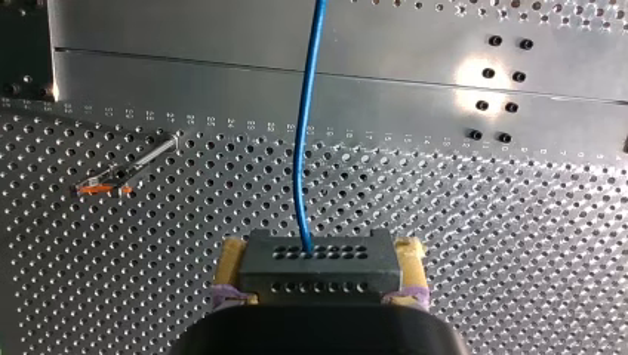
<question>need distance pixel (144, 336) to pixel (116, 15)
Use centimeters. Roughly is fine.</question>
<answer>It's about 35 cm.</answer>
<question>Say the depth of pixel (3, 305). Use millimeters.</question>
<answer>Maybe 507 mm.</answer>
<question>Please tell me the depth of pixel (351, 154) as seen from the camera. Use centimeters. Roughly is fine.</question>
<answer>About 46 cm from the camera.</answer>
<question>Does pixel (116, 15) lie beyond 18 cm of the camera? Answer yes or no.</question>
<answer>Yes.</answer>
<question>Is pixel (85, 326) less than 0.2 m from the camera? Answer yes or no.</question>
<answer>No.</answer>
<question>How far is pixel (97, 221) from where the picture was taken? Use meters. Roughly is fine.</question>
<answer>About 0.48 m.</answer>
